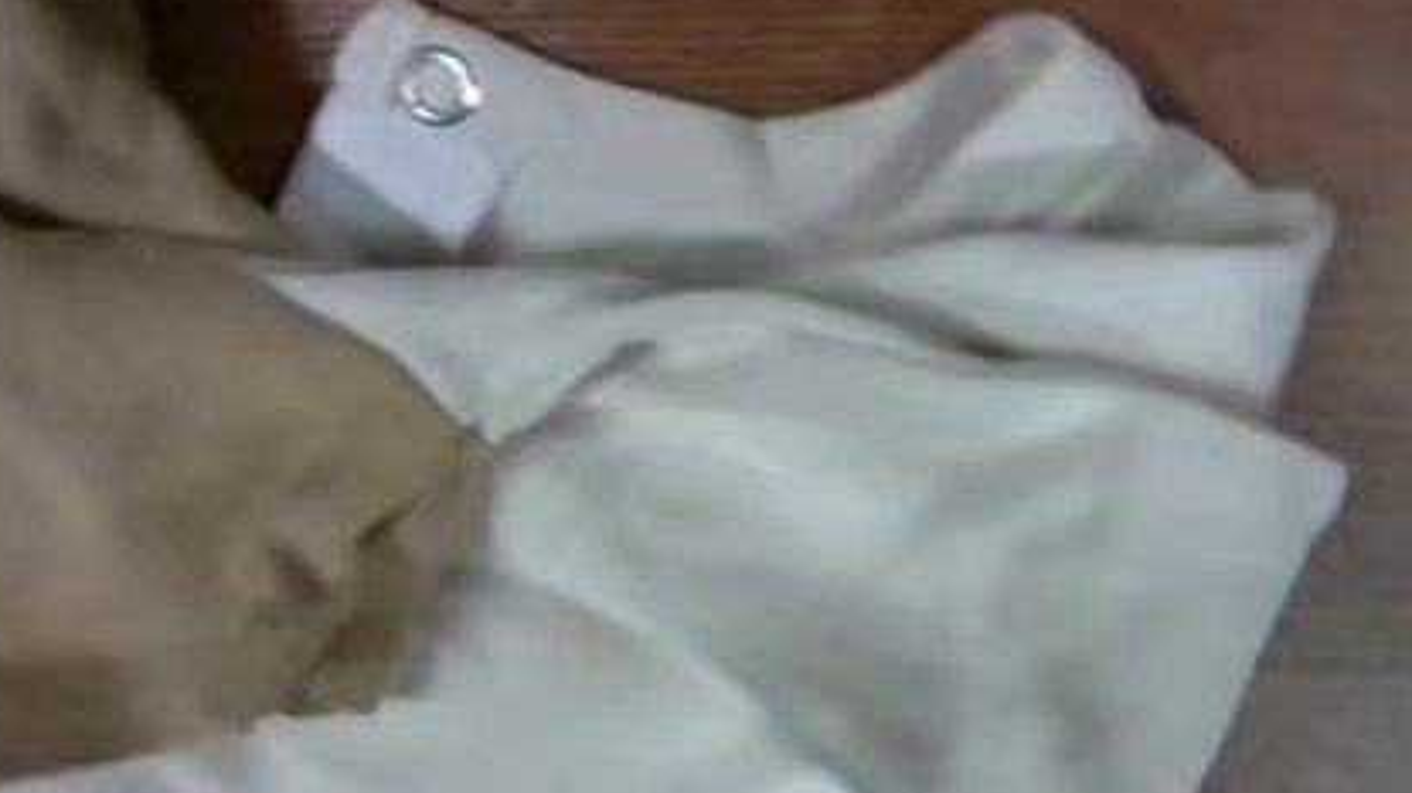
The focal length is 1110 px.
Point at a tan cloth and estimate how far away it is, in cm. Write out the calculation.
Position in the image: (130, 484)
Edges: (136, 42), (136, 750)
Size in pixels = 750 - 42 = 708 px
Physical size ≈ 10.2 cm
Depth = focal length · physical size / size in pixels = 1110 · 10.2 / 708 = 16.0 cm
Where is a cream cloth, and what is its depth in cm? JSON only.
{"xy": [910, 512], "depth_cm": 16.0}
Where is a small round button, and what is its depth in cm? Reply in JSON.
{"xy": [440, 86], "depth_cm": 14.3}
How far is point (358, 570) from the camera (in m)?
0.161
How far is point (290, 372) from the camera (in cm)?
15.2
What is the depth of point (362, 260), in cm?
15.0
